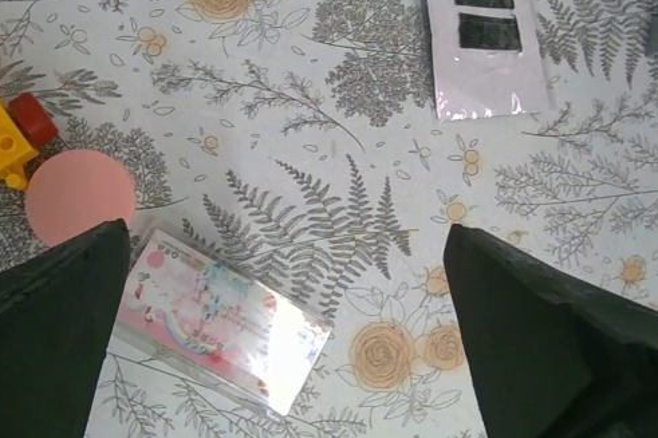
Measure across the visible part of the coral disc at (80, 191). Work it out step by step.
Physical size ~ 5.5 cm
Endpoints: (24, 208), (132, 177)
Apparent size = sqrt((132 - 24)**2 + (208 - 177)**2) = 112 px
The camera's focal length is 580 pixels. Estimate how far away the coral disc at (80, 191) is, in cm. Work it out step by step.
Depth = focal length * physical size / apparent size = 580 * 5.5 / 112 = 28.5 cm
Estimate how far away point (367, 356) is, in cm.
33.6
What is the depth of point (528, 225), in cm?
36.7
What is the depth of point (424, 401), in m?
0.340
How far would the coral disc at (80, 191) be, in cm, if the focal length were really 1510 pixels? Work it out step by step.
Depth = focal length * physical size / apparent size = 1510 * 5.5 / 112 = 74.2 cm
